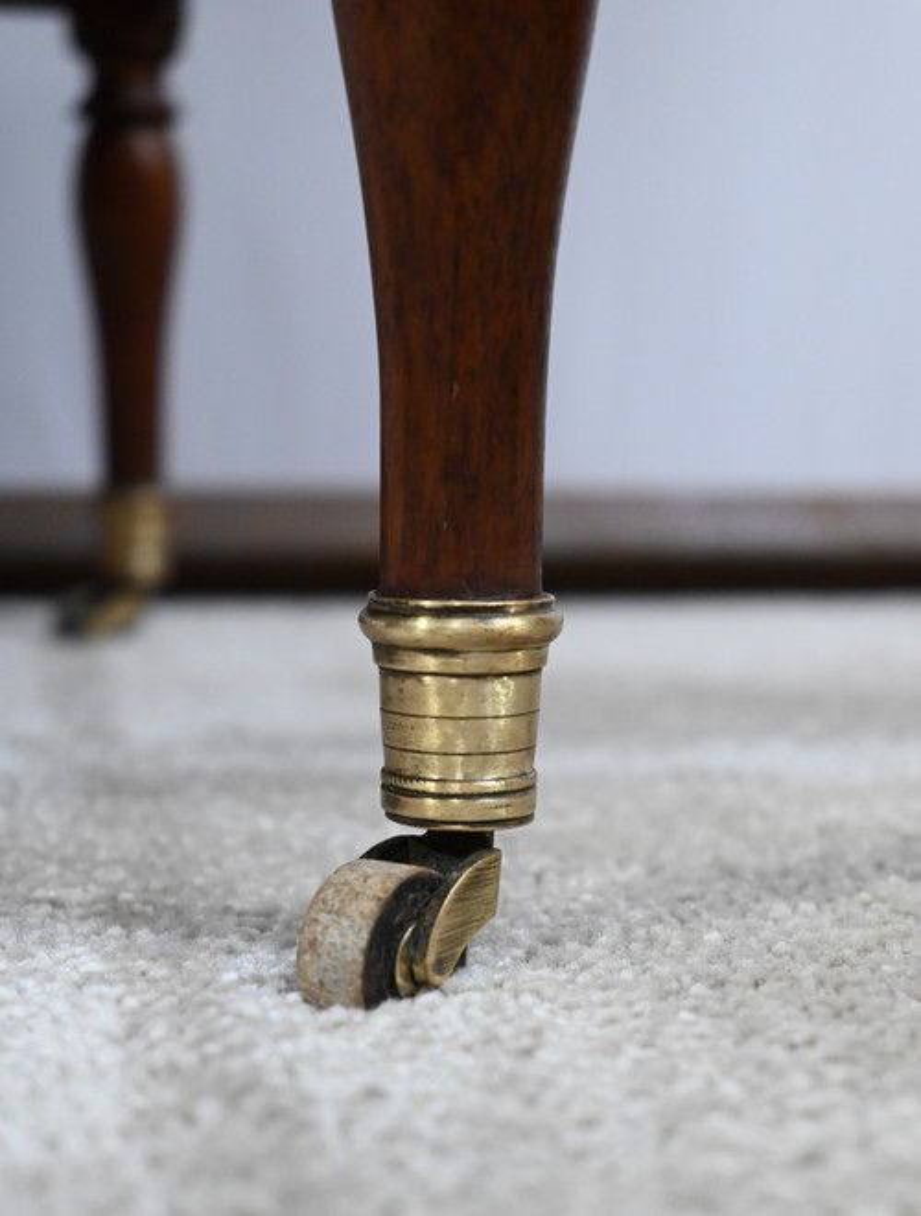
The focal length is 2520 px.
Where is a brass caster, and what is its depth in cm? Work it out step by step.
Location: (396, 918)
Edges: (301, 988), (494, 848)
Size in the image = sqrt((494 - 301)^2 + (988 - 848)^2) = 238 px
Actual size ≈ 4.1 cm
Distance from the camera = focal length * actual size / size in the image = 2520 * 4.1 / 238 = 43.4 cm
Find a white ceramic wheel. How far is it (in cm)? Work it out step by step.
Location: (360, 931)
Edges: (315, 1005), (400, 865)
Size in the image = sqrt((400 - 315)^2 + (1005 - 865)^2) = 164 px
Actual size ≈ 2.8 cm
Distance from the camera = focal length * actual size / size in the image = 2520 * 2.8 / 164 = 43.0 cm
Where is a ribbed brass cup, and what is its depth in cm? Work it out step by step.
Location: (459, 708)
Edges: (457, 828), (461, 601)
Size in the image = sqrt((461 - 457)^2 + (828 - 601)^2) = 227 px
Actual size ≈ 4.0 cm
Distance from the camera = focal length * actual size / size in the image = 2520 * 4.0 / 227 = 44.4 cm
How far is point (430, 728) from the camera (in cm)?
44.9
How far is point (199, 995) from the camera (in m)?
0.431
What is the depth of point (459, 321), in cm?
44.4
